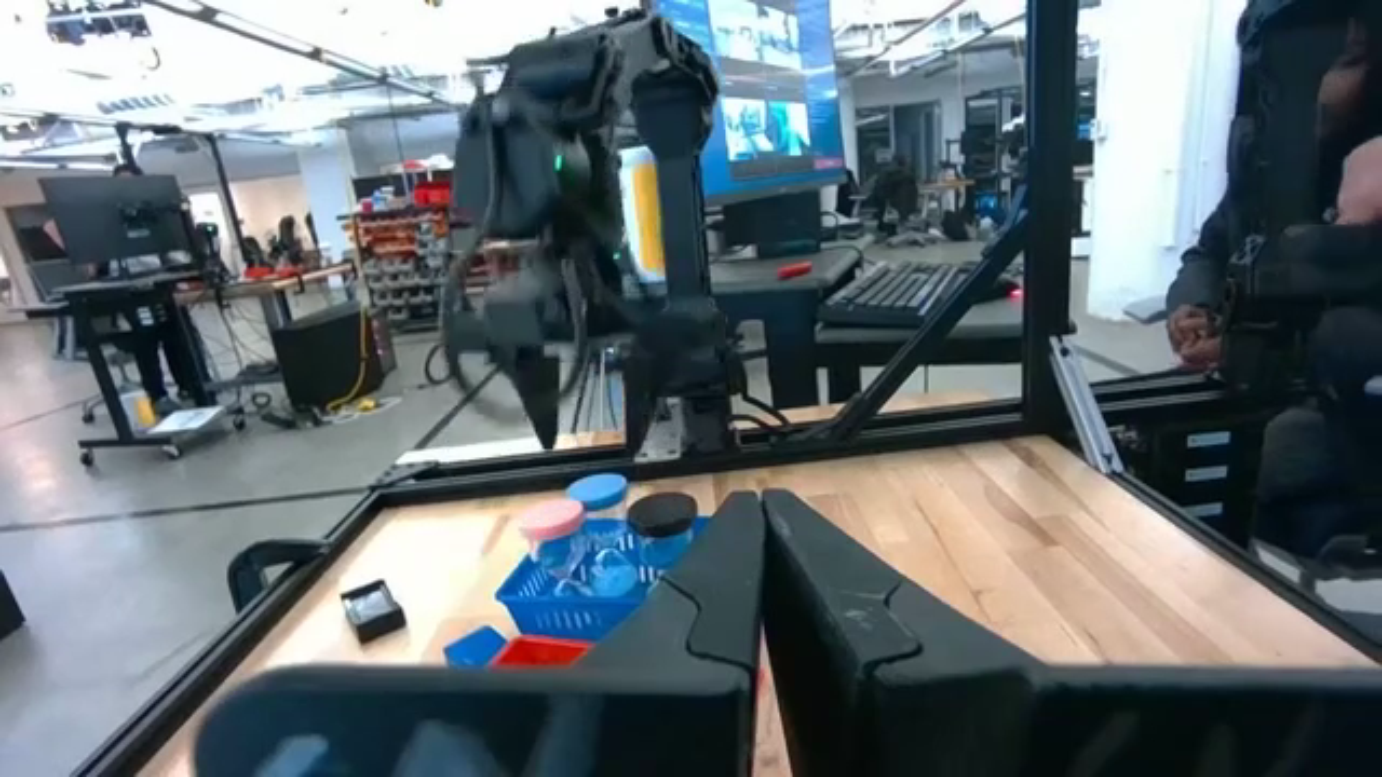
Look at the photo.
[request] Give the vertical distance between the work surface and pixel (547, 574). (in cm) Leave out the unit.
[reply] 6.7
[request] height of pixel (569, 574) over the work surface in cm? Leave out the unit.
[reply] 6.6
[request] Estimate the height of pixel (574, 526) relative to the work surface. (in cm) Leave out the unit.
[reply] 9.5
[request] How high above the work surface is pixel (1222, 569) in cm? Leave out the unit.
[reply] 0.0
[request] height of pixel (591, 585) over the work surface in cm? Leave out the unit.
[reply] 5.9
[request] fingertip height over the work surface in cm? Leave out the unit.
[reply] 25.8
